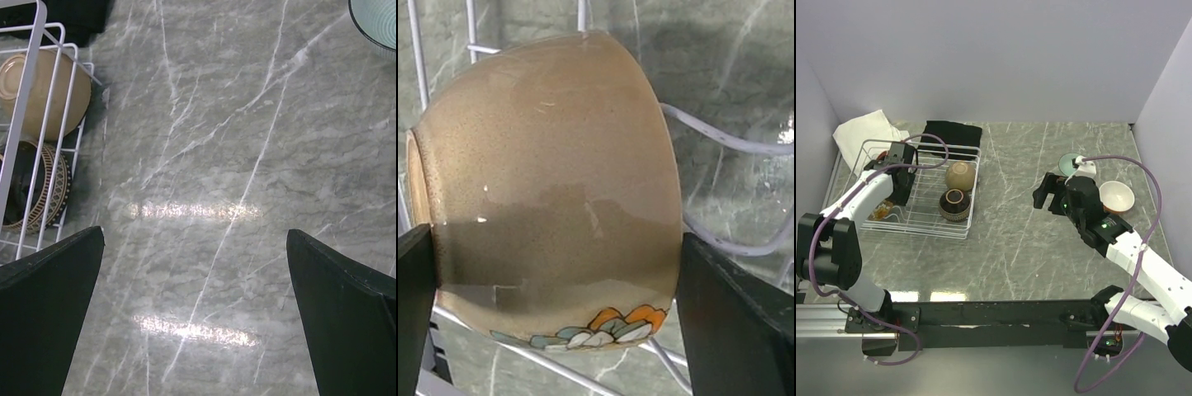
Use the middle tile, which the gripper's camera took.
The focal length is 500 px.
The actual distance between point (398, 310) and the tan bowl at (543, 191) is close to 4.5 centimeters.
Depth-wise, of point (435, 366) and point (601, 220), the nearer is point (601, 220).
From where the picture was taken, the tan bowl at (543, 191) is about 13.0 centimeters away.
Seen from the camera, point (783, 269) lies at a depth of 22.9 centimeters.
